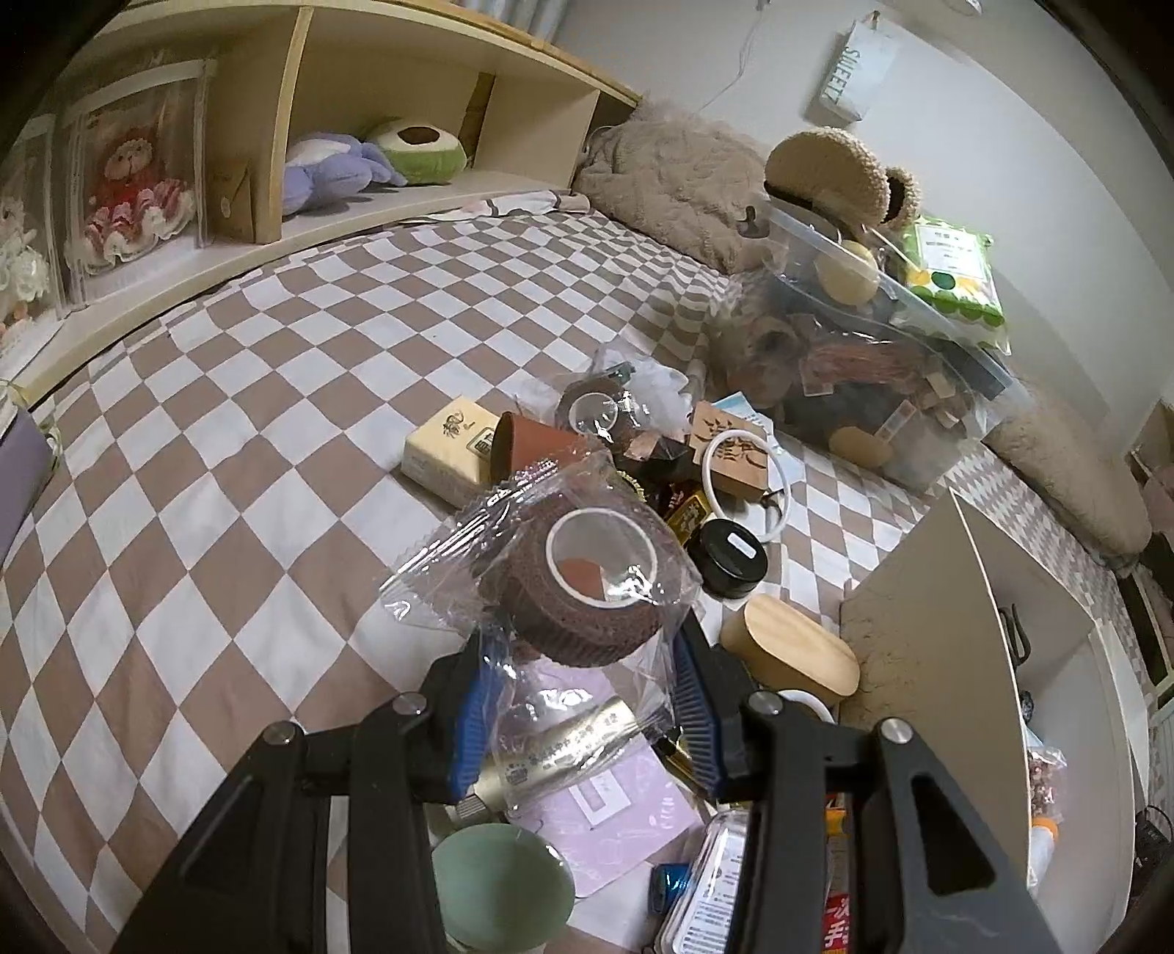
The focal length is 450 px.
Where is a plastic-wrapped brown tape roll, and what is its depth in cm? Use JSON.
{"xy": [572, 551], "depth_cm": 10.6}
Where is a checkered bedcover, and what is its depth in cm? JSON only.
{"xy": [197, 568], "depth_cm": 14.1}
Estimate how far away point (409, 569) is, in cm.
11.8
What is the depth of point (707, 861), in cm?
12.6
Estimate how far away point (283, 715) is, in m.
0.123
